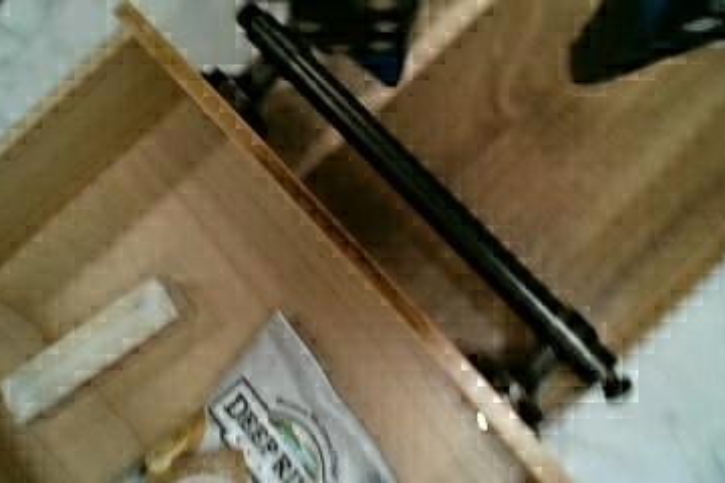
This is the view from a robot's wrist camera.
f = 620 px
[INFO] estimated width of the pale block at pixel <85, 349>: 0.030 metres.
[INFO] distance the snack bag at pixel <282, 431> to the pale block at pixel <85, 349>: 0.132 metres.
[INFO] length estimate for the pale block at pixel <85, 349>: 0.119 metres.
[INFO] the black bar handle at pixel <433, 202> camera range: 0.343 metres.
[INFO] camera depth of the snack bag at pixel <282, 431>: 0.358 metres.
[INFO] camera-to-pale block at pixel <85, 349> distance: 0.380 metres.
